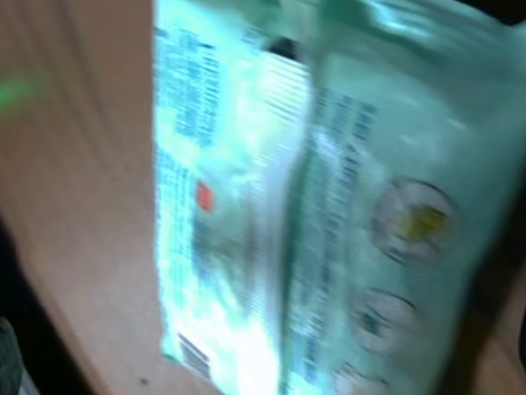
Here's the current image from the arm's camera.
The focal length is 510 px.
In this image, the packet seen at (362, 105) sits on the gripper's right.
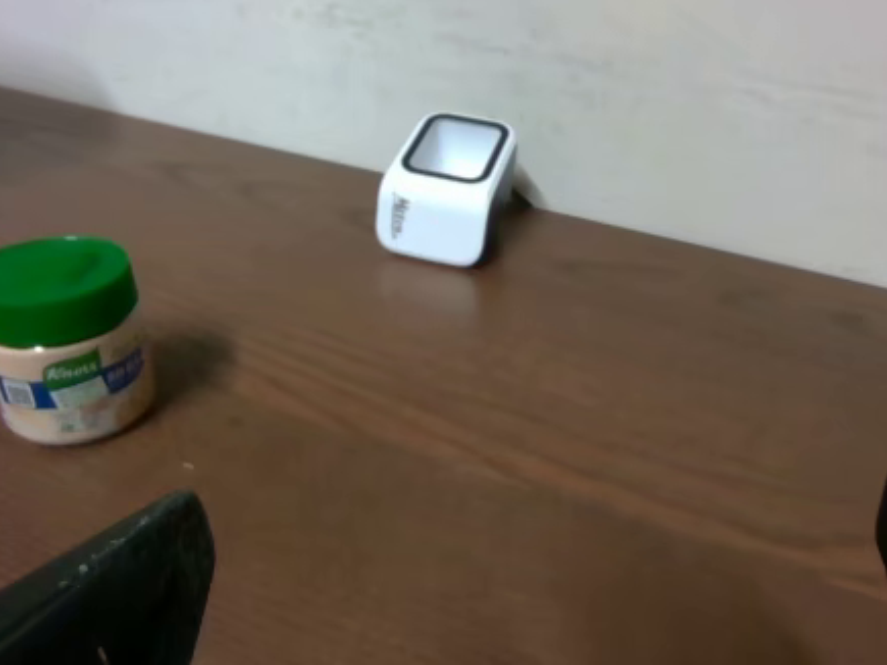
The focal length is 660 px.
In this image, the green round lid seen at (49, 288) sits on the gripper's left.
